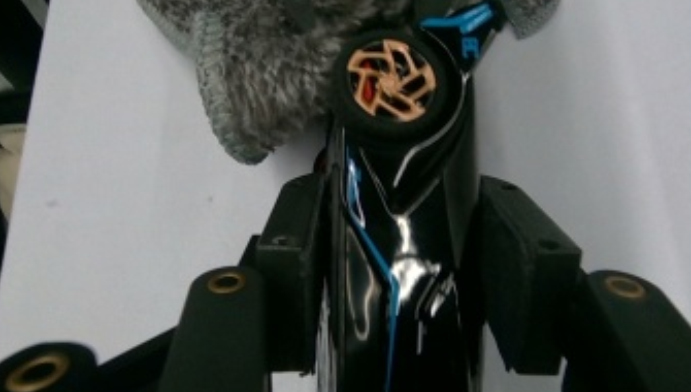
Report the point-to-point distance between the spot at pixel (114, 347) and the spot at pixel (283, 296).
A. 0.172 meters
B. 0.096 meters
C. 0.054 meters
Answer:
B
Which is closer to where the photo was taken from, the spot at pixel (376, 50) or the spot at pixel (685, 42)?
A. the spot at pixel (376, 50)
B. the spot at pixel (685, 42)
Answer:
A
camera to the spot at pixel (665, 3) longer than camera to the spot at pixel (677, 298)?
A. No
B. Yes
Answer:
B
What's the camera's distance to the spot at pixel (166, 275)?
A. 0.144 meters
B. 0.312 meters
Answer:
A
